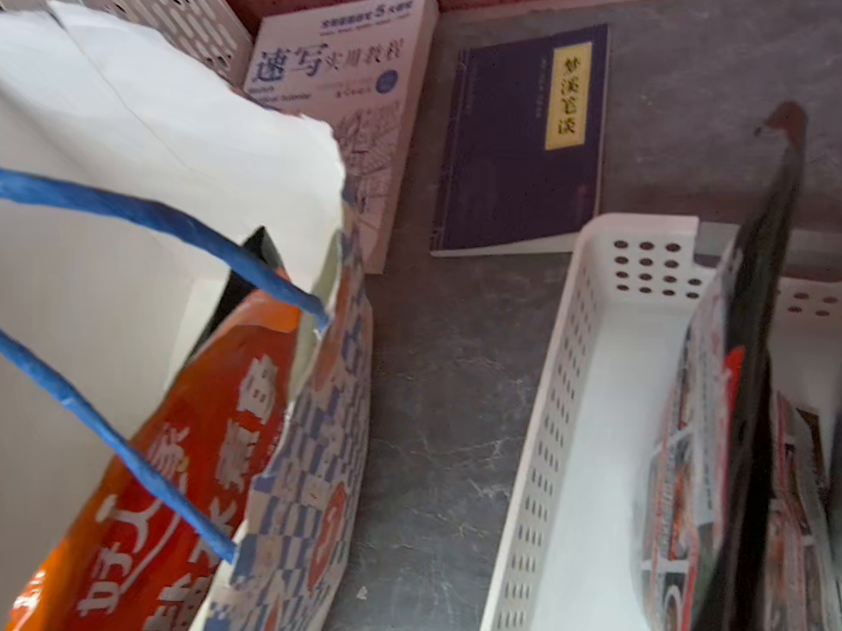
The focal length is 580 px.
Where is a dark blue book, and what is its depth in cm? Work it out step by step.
Pixel: (526, 110)
Endpoints: (446, 135), (602, 145)
Apparent size = sqrt((602 - 446)**2 + (145 - 135)**2) = 156 px
Real size ~ 13.1 cm
Depth = focal length * real size / apparent size = 580 * 13.1 / 156 = 48.7 cm
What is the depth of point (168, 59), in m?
0.208
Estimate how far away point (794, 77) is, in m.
0.415
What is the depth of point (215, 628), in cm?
16.8
